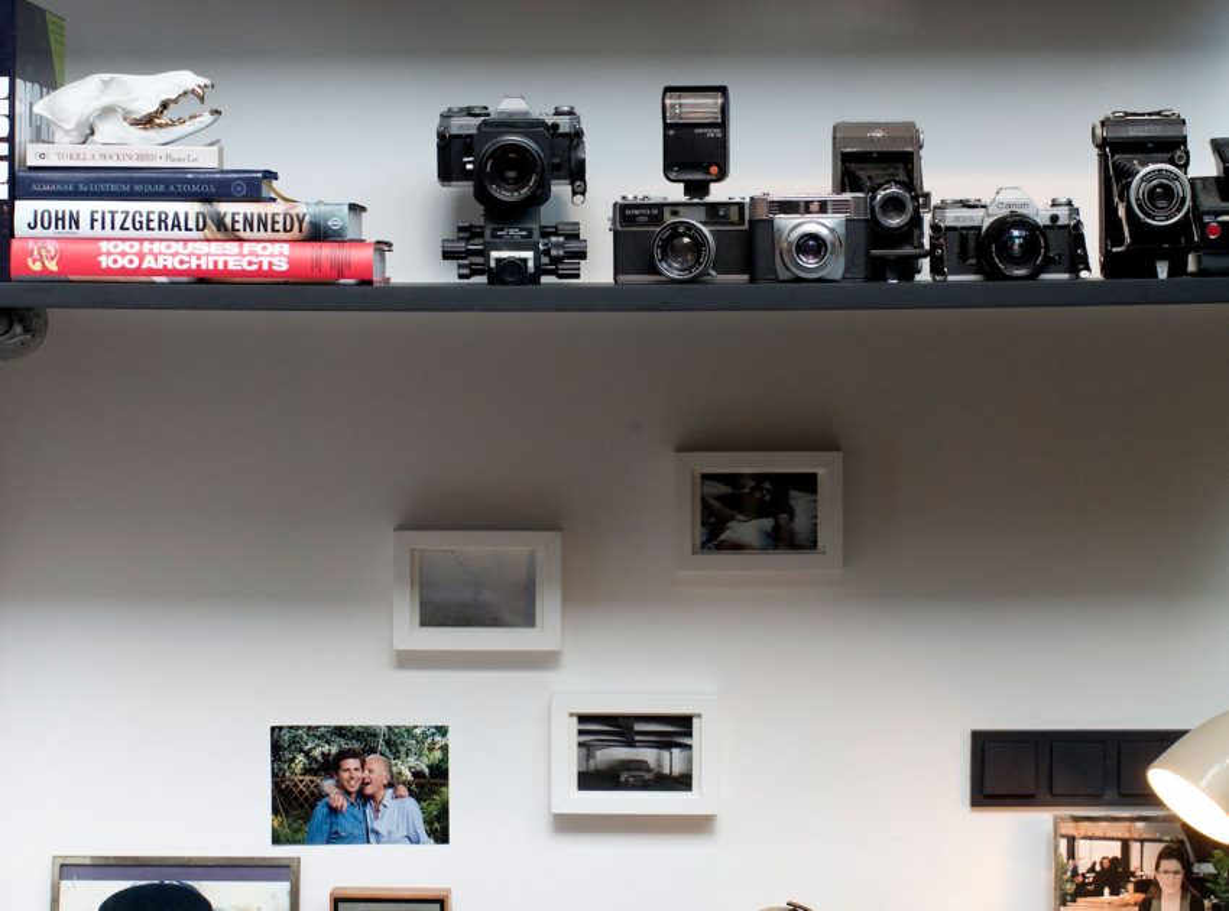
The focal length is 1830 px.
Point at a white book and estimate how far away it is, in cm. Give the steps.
Position in the image: (122, 156)
Opposite edges: (26, 155), (220, 158)
Span in the image = sqrt((220 - 26)^2 + (158 - 155)^2) = 194 px
True span ≈ 16.5 cm
Depth = focal length * true span / span in the image = 1830 * 16.5 / 194 = 155.6 cm
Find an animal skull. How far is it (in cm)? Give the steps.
Position in the image: (126, 109)
Opposite edges: (36, 113), (220, 112)
Span in the image = sqrt((220 - 36)^2 + (113 - 112)^2) = 184 px
True span ≈ 15.9 cm
Depth = focal length * true span / span in the image = 1830 * 15.9 / 184 = 158.1 cm
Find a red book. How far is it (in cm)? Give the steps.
Position in the image: (198, 261)
Opposite edges: (10, 258), (383, 261)
Span in the image = sqrt((383 - 10)^2 + (261 - 258)^2) = 373 px
True span ≈ 31.3 cm
Depth = focal length * true span / span in the image = 1830 * 31.3 / 373 = 153.6 cm
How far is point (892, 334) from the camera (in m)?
1.752
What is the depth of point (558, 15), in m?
1.739
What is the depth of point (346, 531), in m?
1.773
